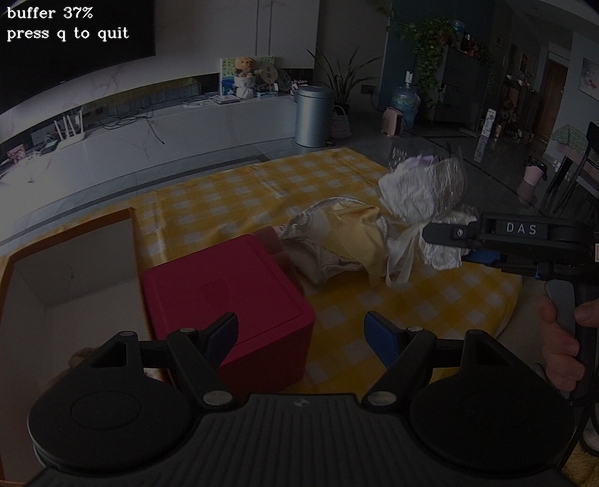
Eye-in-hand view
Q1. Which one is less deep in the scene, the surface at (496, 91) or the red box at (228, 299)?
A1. Going with the red box at (228, 299).

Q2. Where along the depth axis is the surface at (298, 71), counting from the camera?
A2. Roughly 5.8 feet from the viewpoint.

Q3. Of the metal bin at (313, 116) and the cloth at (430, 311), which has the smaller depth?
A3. The cloth, I think.

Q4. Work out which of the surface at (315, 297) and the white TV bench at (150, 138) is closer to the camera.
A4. The surface at (315, 297), it seems.

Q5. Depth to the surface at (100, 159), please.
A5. Roughly 4.0 feet from the viewpoint.

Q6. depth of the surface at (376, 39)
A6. I'd estimate 6.0 feet.

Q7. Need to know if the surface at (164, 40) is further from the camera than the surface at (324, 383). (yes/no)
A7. yes

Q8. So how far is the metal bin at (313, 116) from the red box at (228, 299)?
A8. Straight line: 5.4 feet.

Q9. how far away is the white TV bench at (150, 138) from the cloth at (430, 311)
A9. 5.2 feet

